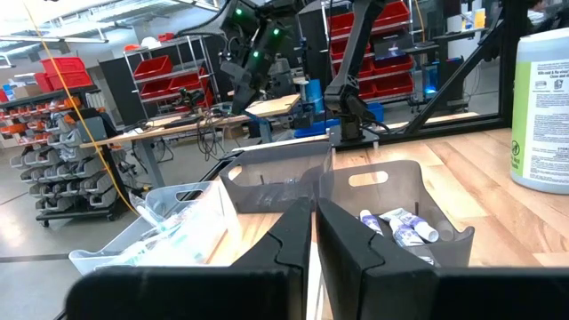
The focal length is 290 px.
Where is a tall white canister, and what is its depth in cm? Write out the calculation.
Location: (540, 125)
Endpoints: (540, 34), (540, 190)
Size in the image = 190 - 34 = 156 px
True size ~ 21.2 cm
Depth = focal length * true size / size in the image = 290 * 21.2 / 156 = 39.4 cm
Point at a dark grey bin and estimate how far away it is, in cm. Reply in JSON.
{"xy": [392, 195], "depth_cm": 43.2}
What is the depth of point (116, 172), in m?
2.766
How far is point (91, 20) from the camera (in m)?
4.678
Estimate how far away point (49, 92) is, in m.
2.416
